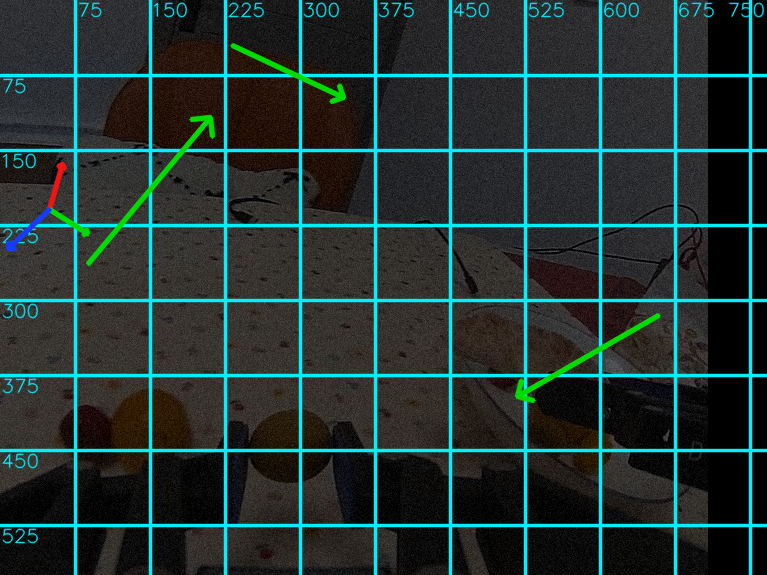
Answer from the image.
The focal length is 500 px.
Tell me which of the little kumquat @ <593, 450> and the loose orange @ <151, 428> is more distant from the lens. the little kumquat
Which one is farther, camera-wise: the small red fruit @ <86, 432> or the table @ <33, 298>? the table
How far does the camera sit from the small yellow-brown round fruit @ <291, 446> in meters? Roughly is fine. 0.14 metres
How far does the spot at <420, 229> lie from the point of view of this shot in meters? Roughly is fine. 0.65 metres
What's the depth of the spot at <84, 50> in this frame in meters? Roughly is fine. 1.30 metres
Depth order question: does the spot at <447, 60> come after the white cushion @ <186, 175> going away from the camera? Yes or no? yes
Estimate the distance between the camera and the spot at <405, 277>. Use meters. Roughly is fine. 0.48 metres
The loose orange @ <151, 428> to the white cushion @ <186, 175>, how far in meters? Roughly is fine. 0.71 metres
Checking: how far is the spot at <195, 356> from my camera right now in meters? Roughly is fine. 0.28 metres
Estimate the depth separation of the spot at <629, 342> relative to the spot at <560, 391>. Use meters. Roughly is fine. 0.32 metres
